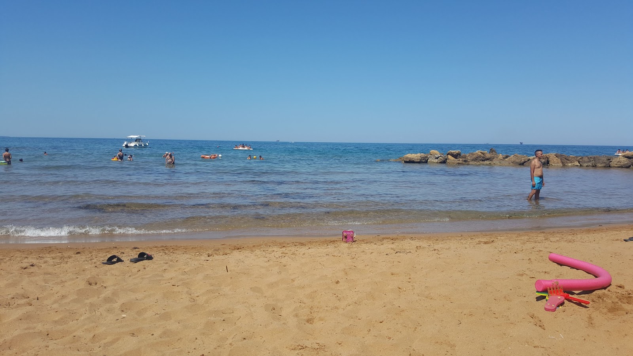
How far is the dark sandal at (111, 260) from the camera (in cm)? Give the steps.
Opposite edges: (101, 263), (121, 258)
Actual size ≈ 32.2 cm
Size in the image = √((121 − 101)² + (263 − 258)²) = 21 px
Focal length ≈ 360 px
Depth = focal length × actual size / size in the image = 360 × 32.2 / 21 = 552.0 cm
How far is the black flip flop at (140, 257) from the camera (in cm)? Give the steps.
Opposite edges: (129, 260), (152, 256)
Actual size ≈ 38.6 cm
Size in the image = √((152 − 129)² + (260 − 256)²) = 23 px
Depth = focal length × actual size / size in the image = 360 × 38.6 / 23 = 604.2 cm
